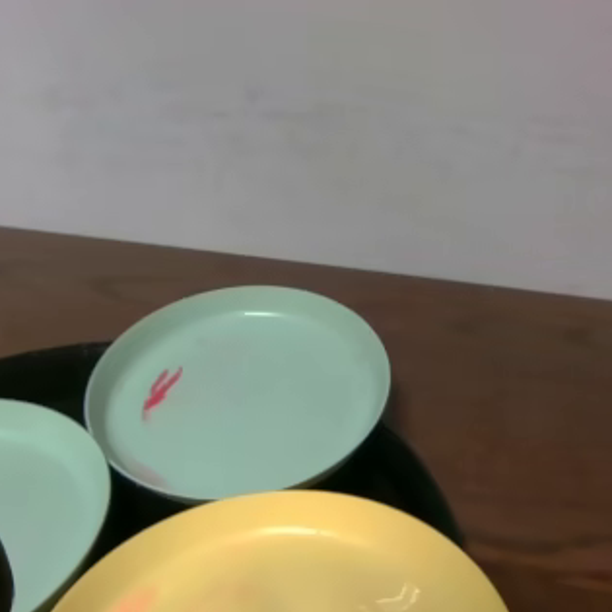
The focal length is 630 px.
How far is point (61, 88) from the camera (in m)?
0.601
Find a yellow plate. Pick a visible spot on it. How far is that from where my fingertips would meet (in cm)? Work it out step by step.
Where the fingertips would meet: at (300, 571), depth: about 9.5 cm
Yellow plate: at (282, 591), depth: about 27.3 cm
Forward = object depth - fingertip depth = 27.3 - 9.5 = 17.8 cm
Right of the fingertips: about -0.8 cm
Down from the fingertips: about 7.5 cm
Total distance = sqrt(forward^2 + right^2 + down^2) = sqrt(17.8^2 + (-0.8)^2 + 7.5^2) = 19.3 cm
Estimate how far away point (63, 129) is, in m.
0.621
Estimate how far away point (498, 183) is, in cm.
54.7
